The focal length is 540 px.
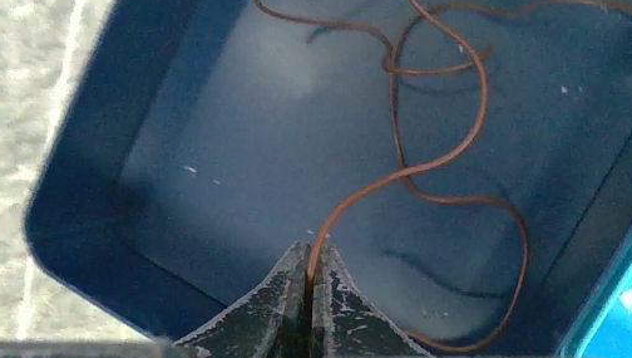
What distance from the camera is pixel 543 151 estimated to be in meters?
0.213

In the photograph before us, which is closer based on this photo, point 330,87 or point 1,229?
point 330,87

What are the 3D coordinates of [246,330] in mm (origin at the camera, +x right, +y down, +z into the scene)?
(-11, 24, 85)

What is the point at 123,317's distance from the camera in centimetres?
19.2

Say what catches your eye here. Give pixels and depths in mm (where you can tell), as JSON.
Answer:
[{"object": "brown cable", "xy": [479, 97]}, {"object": "tray floor", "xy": [220, 135], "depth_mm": 240}]

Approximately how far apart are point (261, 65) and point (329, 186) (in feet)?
0.195

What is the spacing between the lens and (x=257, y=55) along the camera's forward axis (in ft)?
0.770

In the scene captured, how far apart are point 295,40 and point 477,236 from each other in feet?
0.367

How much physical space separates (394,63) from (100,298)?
0.475 feet

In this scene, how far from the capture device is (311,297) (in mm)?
104

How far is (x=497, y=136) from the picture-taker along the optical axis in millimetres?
216

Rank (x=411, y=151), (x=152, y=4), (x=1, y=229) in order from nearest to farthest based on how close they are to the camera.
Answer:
(x=152, y=4), (x=411, y=151), (x=1, y=229)

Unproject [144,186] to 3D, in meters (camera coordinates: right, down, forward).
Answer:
(-0.077, 0.003, 0.247)

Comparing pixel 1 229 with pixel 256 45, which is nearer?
pixel 256 45

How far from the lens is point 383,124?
22.6cm

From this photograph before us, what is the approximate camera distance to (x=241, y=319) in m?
0.091

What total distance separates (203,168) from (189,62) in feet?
0.154

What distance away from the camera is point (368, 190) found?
0.228 meters
